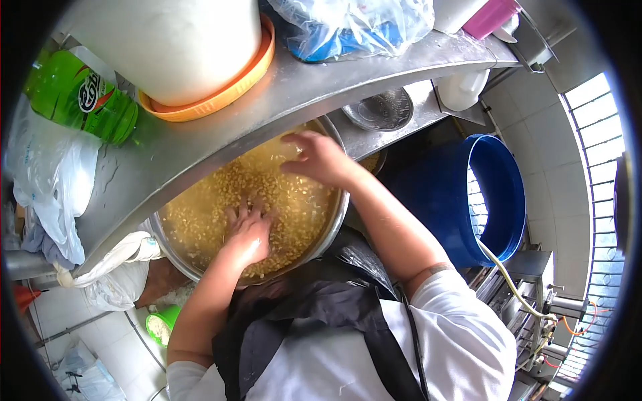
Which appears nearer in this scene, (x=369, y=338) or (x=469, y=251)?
(x=369, y=338)

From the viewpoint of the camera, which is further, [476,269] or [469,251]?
[476,269]

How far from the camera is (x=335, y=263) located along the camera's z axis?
447 millimetres

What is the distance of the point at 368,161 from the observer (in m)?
1.166

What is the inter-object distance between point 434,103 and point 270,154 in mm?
706

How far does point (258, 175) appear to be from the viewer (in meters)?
0.449

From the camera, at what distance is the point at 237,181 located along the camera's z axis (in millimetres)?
447

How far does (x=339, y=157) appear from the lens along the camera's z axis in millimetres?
333

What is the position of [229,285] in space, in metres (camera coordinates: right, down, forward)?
(-0.164, 0.153, 0.342)

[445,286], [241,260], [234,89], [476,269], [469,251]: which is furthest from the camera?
[476,269]

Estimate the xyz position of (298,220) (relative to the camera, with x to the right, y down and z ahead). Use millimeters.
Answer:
(-40, 35, 462)

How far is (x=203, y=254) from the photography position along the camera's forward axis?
1.410 ft

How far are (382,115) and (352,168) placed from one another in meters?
0.433

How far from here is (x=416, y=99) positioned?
2.227ft

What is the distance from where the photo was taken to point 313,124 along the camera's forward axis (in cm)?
46.9

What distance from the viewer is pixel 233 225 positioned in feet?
1.376

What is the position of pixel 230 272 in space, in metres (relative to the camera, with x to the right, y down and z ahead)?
(-0.160, 0.126, 0.345)

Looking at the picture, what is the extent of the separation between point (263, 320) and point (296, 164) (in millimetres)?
248

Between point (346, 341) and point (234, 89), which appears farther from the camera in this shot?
point (346, 341)

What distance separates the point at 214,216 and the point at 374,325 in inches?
15.84

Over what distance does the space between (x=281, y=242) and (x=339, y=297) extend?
0.241 meters

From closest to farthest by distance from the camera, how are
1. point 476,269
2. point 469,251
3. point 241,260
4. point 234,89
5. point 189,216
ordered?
point 234,89, point 241,260, point 189,216, point 469,251, point 476,269

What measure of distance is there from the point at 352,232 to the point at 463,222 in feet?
1.191
